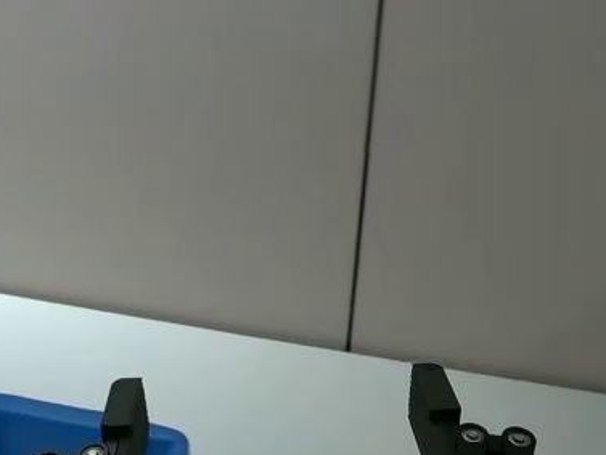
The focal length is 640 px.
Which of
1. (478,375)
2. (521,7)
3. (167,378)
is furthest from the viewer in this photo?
(478,375)

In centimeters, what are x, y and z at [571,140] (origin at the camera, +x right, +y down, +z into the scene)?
(19.8, -6.4, 48.1)

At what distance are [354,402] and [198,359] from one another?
14.1cm

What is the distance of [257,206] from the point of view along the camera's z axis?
0.55 m

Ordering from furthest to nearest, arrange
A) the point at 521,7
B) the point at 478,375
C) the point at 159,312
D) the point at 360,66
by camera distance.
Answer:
1. the point at 159,312
2. the point at 478,375
3. the point at 360,66
4. the point at 521,7

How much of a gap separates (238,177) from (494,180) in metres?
0.21

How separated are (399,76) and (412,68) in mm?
11

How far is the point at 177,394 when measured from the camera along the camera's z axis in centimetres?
50.8

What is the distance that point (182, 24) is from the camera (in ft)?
1.66

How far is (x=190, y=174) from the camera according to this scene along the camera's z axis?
0.55 m

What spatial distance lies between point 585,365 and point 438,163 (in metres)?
0.22

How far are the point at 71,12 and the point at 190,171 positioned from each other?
0.17 meters

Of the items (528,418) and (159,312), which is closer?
(528,418)

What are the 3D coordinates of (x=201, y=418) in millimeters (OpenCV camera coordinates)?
(-79, 148, 484)

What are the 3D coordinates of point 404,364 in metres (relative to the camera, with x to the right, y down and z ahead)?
(0.089, 0.121, 0.568)

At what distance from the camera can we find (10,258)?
0.63m

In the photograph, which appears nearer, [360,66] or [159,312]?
[360,66]

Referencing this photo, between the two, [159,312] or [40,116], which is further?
[159,312]

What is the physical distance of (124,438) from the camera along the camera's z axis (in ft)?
0.50

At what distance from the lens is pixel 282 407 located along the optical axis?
503 millimetres

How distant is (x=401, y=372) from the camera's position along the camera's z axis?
55.7cm

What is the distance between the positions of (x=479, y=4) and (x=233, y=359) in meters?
0.35

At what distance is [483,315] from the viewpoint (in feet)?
1.81
